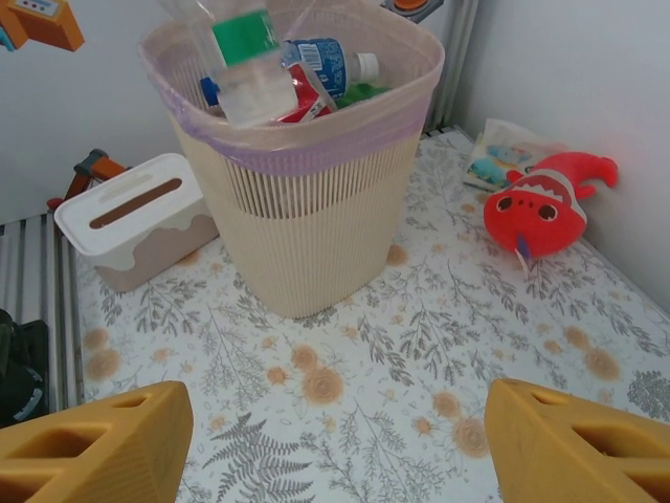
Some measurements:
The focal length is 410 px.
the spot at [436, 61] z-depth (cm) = 39
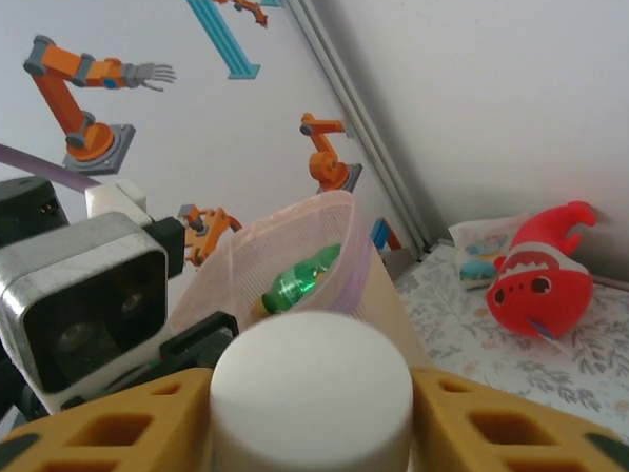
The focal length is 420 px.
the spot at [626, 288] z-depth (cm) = 56
